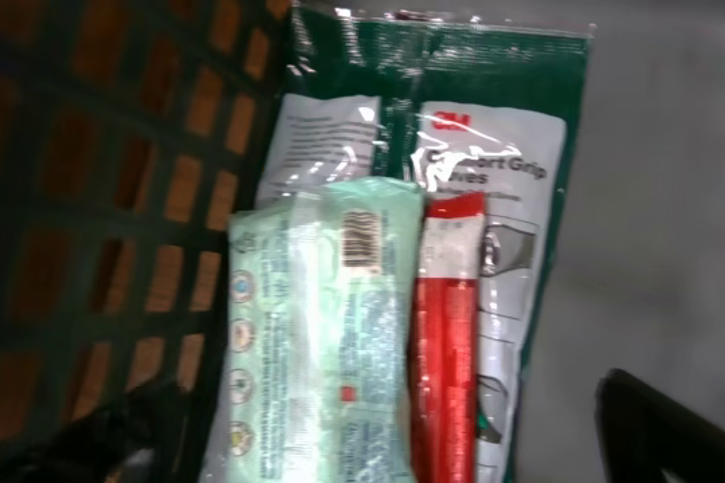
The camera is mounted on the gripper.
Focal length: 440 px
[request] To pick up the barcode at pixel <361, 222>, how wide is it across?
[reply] 14 mm.
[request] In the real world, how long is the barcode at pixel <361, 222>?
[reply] 22 mm.
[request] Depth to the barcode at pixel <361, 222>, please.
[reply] 167 mm.
